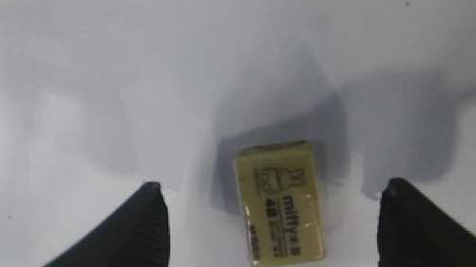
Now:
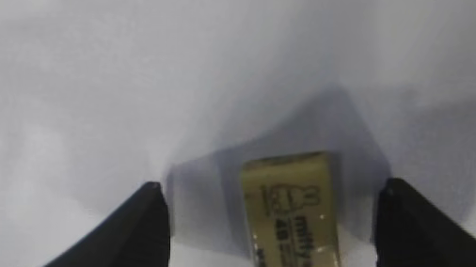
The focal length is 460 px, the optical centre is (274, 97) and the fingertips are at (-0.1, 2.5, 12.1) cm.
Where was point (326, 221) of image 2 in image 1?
[311, 200]
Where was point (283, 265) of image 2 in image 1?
[272, 240]
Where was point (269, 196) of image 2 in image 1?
[260, 178]
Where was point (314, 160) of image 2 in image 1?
[300, 147]
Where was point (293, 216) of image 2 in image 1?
[282, 196]
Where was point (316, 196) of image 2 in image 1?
[302, 178]
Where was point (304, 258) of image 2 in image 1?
[291, 233]
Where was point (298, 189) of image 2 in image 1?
[286, 171]
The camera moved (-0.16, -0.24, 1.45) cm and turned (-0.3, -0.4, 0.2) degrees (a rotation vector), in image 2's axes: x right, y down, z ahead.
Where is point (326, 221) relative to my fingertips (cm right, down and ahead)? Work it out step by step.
In image 1: (311, 200)
Lens distortion: small
With the camera's turn undone = (311, 200) rotated by (0.3, 0.4, -0.2) degrees = (315, 197)
Parallax in y = 197 - 221 = -24 px
Pixels from centre = 197 - 97 = 100 px
Depth = (focal length * move down - pixels from centre * move ahead) / parallax = (460 * (-0.24) - 100 * 1.45) / (-24) = (-110.4 - 145) / (-24) = -255.4 / (-24) = 10.6 cm
Right of the camera = (x - centre x) * depth / focal length = (326 - 274) * 10.6 / 460 = 1.2 cm
Down from the camera = (y - centre y) * depth / focal length = (221 - 97) * 10.6 / 460 = 2.9 cm
Offset = (right, down, depth) - fingertips = (1.2, 2.9, 10.6) - (-0.1, 2.5, 12.1) = (1.3, 0.4, -1.5) cm
Would the fingertips close on that exact spot? yes
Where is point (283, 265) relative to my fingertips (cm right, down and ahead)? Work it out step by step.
In image 1: (272, 240)
Lens distortion: small
With the camera's turn undone = (272, 240) rotated by (0.3, 0.4, -0.2) degrees = (276, 237)
Parallax in y = 237 - 265 = -28 px
Pixels from centre = 237 - 97 = 140 px
Depth = (focal length * move down - pixels from centre * move ahead) / parallax = (460 * (-0.24) - 140 * 1.45) / (-28) = (-110.4 - 203) / (-28) = -313.4 / (-28) = 11.2 cm
Right of the camera = (x - centre x) * depth / focal length = (283 - 274) * 11.2 / 460 = 0.2 cm
Down from the camera = (y - centre y) * depth / focal length = (265 - 97) * 11.2 / 460 = 4.1 cm
Offset = (right, down, depth) - fingertips = (0.2, 4.1, 11.2) - (-0.1, 2.5, 12.1) = (0.3, 1.6, -0.9) cm
Would the fingertips close on that exact spot? yes
